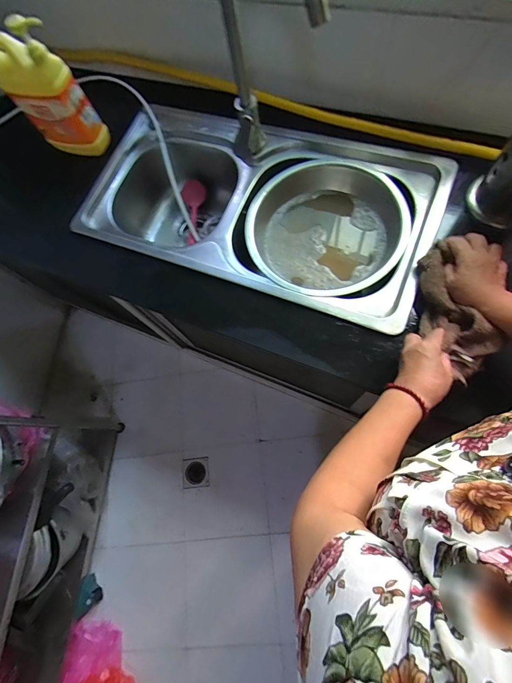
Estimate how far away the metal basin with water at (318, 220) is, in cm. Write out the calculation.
Edge pixels: (244, 227), (411, 227)
True size ~ 34.2 cm
Size in pixels = 411 - 244 = 167 px
Focal length ~ 320 px
Distance from the camera = focal length * true size / size in pixels = 320 * 34.2 / 167 = 65.5 cm
